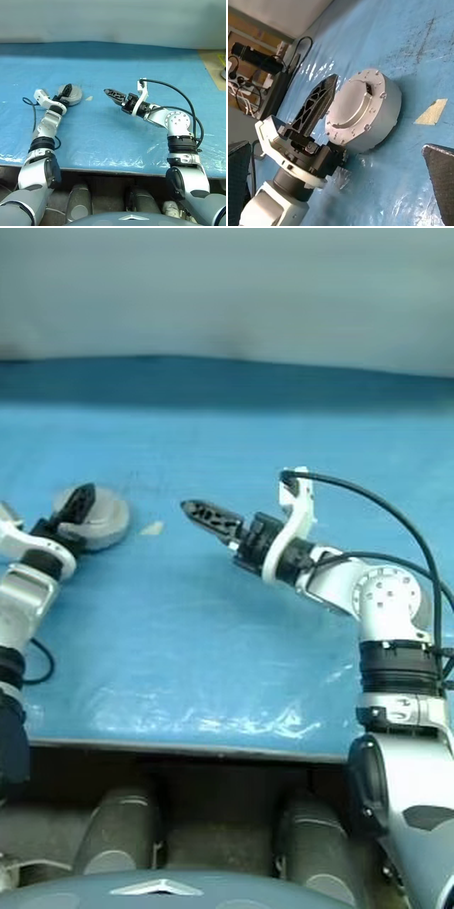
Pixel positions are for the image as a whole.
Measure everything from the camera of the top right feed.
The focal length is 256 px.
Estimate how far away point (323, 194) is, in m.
0.338
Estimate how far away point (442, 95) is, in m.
0.215
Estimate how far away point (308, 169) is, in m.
0.254
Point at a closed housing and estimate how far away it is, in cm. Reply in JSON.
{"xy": [363, 112], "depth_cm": 25.3}
